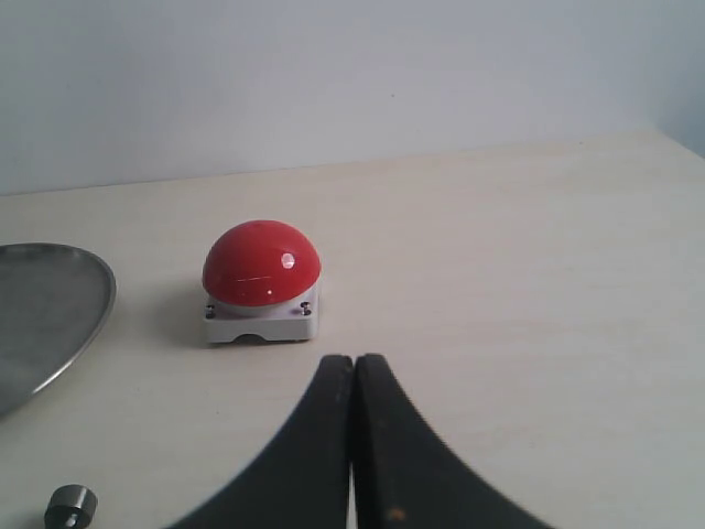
* **the surface at column 416, row 31 or the surface at column 608, row 261 farther away:** The surface at column 416, row 31
* **the surface at column 566, row 478 or the surface at column 160, row 140 farther away:** The surface at column 160, row 140
* **the surface at column 21, row 493 or the surface at column 498, row 73 farther away:** The surface at column 498, row 73
* **the surface at column 54, row 60 z-depth:** 60.0 cm
* **the surface at column 608, row 261 distance from the surface at column 160, row 140:** 51.1 cm
